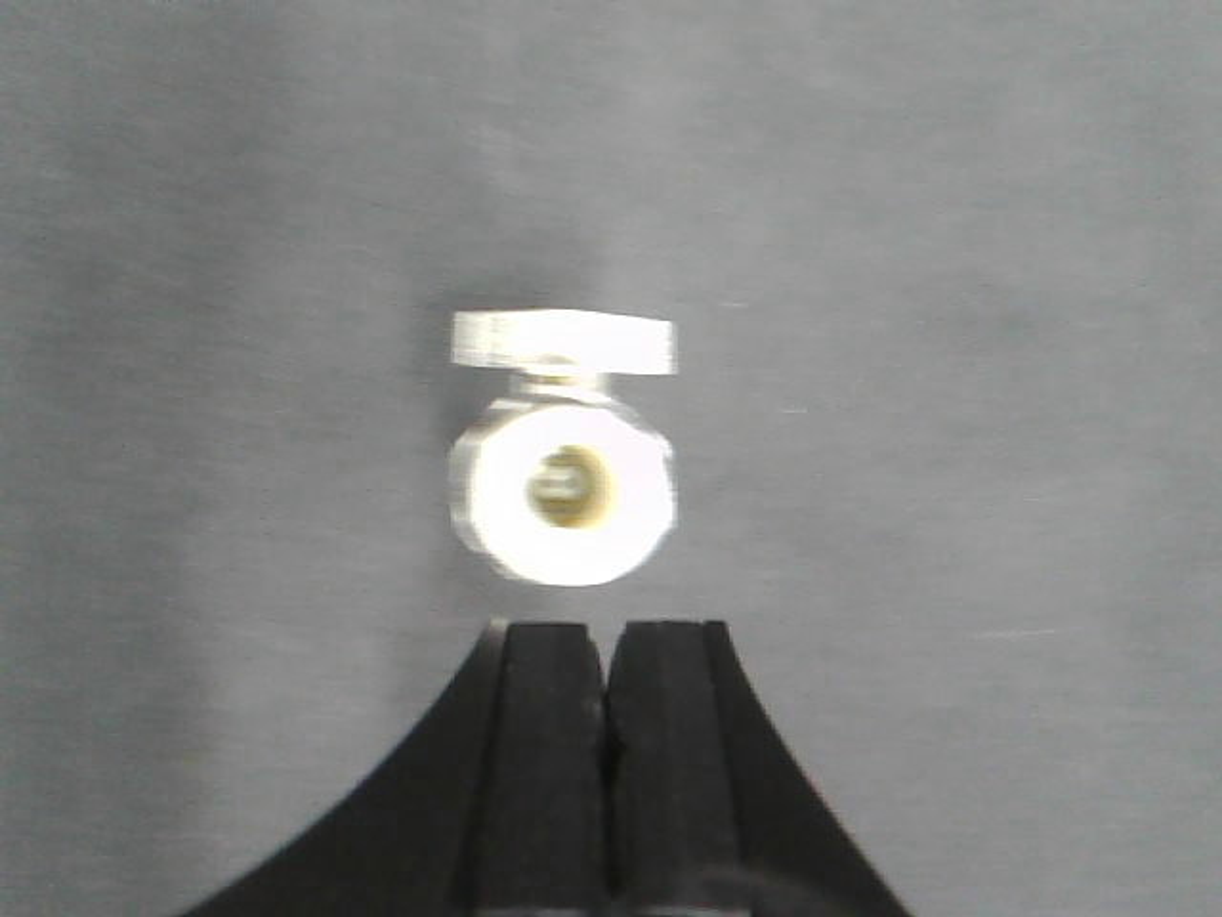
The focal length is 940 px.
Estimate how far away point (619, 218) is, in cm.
27.5
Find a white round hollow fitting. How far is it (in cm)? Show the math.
Location: (562, 482)
Endpoints: (561, 402), (565, 586)
Apparent size = √((565 − 561)² + (586 − 402)²) = 184 px
Physical size ≈ 3.7 cm
Depth = focal length × physical size ÷ apparent size = 940 × 3.7 ÷ 184 = 18.9 cm
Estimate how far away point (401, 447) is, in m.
0.269
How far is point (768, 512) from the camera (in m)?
0.280
